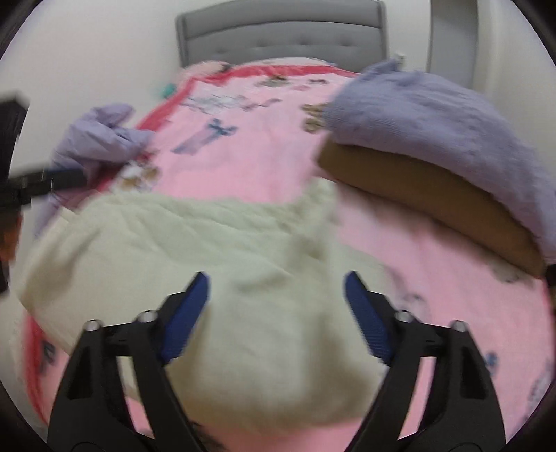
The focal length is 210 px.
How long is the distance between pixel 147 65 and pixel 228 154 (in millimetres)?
1130

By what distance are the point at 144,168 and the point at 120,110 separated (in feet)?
0.766

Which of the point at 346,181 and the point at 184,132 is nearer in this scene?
the point at 346,181

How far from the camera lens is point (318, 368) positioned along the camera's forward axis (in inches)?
5.15

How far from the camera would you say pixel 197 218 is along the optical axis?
0.222 m

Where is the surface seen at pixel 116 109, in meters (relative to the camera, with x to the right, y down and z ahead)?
(-0.470, -0.323, 0.430)

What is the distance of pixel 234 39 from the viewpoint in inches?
43.54

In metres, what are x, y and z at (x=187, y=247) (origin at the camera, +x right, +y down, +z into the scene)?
(-0.089, 0.027, 0.201)

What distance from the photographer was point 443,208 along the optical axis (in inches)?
9.74

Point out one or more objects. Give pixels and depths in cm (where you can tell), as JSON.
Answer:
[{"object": "brown garment", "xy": [417, 187], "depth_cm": 25.8}, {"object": "grey headboard", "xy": [278, 31]}, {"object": "lilac knit", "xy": [434, 115], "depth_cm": 21.1}, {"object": "crumpled lilac garment", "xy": [101, 138], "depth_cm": 34.9}]

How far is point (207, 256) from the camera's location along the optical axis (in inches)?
7.76

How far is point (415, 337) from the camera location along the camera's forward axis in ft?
0.179

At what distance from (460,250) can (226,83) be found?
120.2 cm

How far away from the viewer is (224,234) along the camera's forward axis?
213mm

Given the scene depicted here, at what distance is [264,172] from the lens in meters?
0.405

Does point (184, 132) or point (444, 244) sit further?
point (184, 132)

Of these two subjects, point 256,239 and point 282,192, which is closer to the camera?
point 256,239

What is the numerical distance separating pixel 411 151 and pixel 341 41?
4.740 ft
